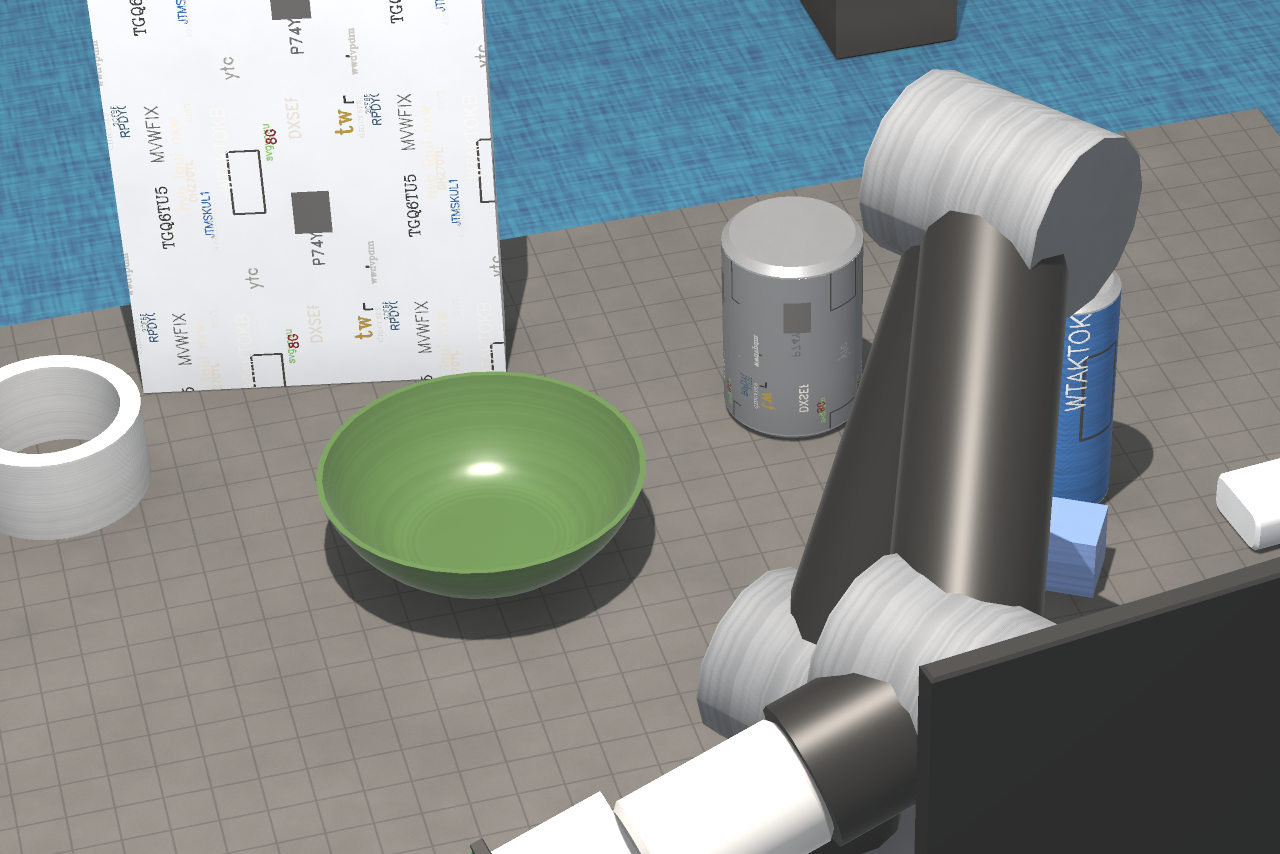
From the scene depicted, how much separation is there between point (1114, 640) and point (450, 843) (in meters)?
0.68

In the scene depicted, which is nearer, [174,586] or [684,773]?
[684,773]

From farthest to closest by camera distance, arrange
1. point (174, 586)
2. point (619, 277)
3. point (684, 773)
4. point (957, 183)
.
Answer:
point (619, 277)
point (174, 586)
point (957, 183)
point (684, 773)

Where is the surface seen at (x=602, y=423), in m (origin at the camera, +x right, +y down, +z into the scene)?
(-0.019, -0.002, 1.792)

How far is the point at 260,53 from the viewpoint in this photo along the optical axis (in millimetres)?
1768

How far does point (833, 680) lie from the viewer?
134.8 centimetres

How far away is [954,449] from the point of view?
138.1 centimetres

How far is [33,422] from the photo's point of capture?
185.1 cm

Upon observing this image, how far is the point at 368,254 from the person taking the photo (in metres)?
1.84

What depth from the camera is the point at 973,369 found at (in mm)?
1396

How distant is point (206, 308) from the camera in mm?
1861

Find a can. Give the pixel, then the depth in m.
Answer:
(792, 315), 1.792 m

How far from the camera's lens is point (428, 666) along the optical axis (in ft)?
5.59

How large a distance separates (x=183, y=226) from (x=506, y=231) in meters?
1.41

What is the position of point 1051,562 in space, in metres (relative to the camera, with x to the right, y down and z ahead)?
(0.205, 0.067, 1.726)

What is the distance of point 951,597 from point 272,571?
52.0 centimetres

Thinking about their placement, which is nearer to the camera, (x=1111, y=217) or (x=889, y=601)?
(x=889, y=601)

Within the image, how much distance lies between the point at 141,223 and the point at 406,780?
36.5 centimetres
